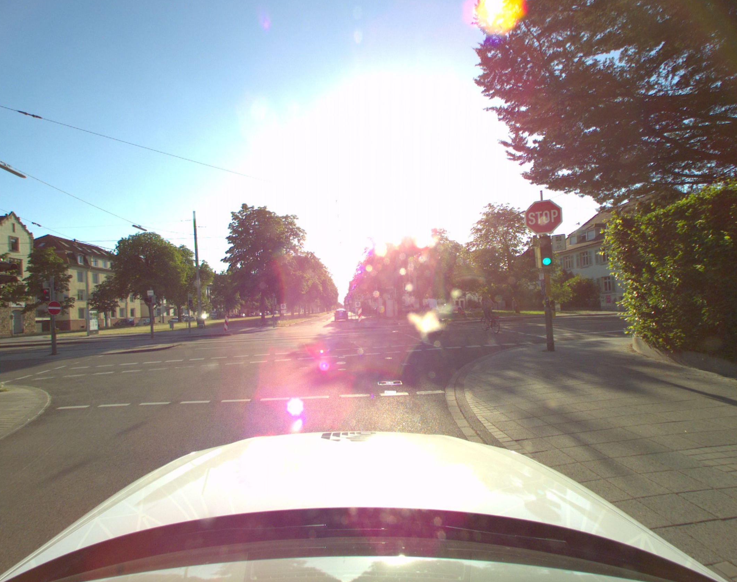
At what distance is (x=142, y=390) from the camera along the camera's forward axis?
6.47 metres

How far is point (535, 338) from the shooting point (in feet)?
42.9

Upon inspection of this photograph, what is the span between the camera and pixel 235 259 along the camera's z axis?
35274 millimetres

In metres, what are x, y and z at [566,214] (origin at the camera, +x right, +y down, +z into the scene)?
(5.15, -1.96, 9.34)

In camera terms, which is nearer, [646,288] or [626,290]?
[646,288]

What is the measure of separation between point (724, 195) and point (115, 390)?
430 inches

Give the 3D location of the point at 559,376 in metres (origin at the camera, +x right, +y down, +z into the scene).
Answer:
(3.43, 1.55, 6.29)

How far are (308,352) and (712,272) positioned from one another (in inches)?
374

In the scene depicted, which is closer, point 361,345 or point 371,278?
point 361,345

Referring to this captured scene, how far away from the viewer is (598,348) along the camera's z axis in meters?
9.10

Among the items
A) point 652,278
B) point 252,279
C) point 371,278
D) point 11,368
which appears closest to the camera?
point 652,278

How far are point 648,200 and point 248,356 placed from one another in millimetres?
11815

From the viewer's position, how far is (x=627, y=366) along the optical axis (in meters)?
6.69

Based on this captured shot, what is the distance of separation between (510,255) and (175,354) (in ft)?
102

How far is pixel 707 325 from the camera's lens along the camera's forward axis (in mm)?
5996

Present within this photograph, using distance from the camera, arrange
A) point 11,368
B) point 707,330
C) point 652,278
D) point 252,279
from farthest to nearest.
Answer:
point 252,279 → point 11,368 → point 652,278 → point 707,330

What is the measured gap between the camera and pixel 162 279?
53.7m

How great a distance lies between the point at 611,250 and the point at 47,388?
13198 millimetres

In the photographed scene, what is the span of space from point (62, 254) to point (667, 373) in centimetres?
7510

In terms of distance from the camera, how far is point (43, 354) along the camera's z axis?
518 inches

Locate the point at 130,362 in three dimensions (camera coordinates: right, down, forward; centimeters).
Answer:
(-803, 237, 1059)

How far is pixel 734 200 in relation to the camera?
17.1 feet

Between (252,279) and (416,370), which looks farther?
(252,279)
